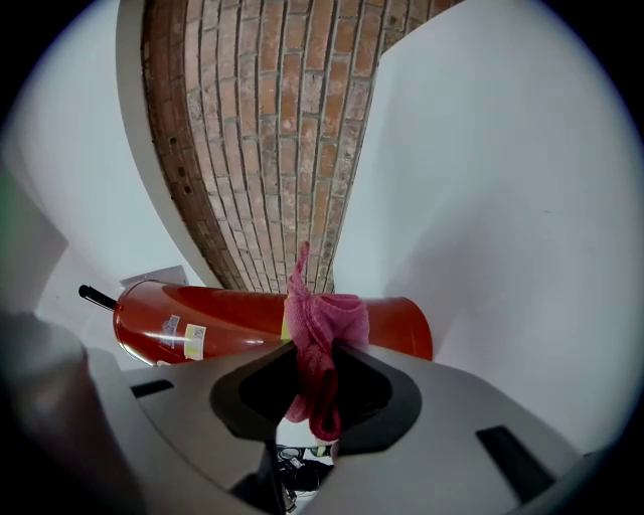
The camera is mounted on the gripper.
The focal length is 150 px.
point [317, 217] distance from lens ... 57.4 centimetres.
point [260, 317] distance from lens ... 13.0 centimetres.
depth at point [211, 254] ... 73.4 centimetres.
point [277, 260] depth ... 76.7 centimetres.
measured distance point [240, 332] to point [260, 317] ... 2.2 centimetres.
